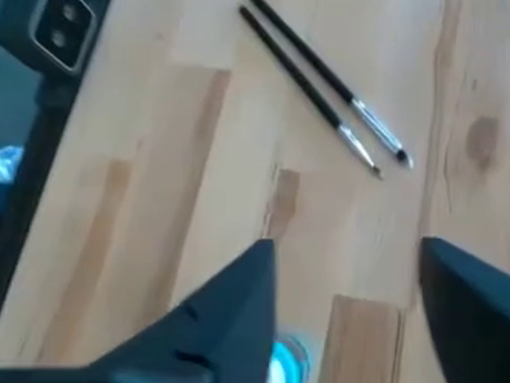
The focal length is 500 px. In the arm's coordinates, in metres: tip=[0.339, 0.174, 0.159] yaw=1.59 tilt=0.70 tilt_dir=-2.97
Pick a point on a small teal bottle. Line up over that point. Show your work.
Small teal bottle: pixel (288, 377)
Where the gripper would land: (370, 306)
Error right in the picture ≈ -0.031 m
Error up in the picture ≈ -0.031 m
Picture right, in the arm's axes = (cos(yaw), sin(yaw)) = (cos(1.59), sin(1.59)) = (-0.019, 1.000)
Picture up, in the arm's axes = (-sin(yaw), cos(yaw)) = (-1.000, -0.019)
Move = error right * picture right + error up * picture up = -0.031 * (-0.019, 1.000) + (-0.031) * (-1.000, -0.019) = (0.032, -0.030) m
Goal = tip + move = (0.339, 0.174) + (0.032, -0.030) = (0.371, 0.144) m
Distance to move = sqrt(0.032^2 + (-0.030)^2) = 0.044 m
Lined up before moving (within 0.02 m)? 0.044 >= 0.02, so no
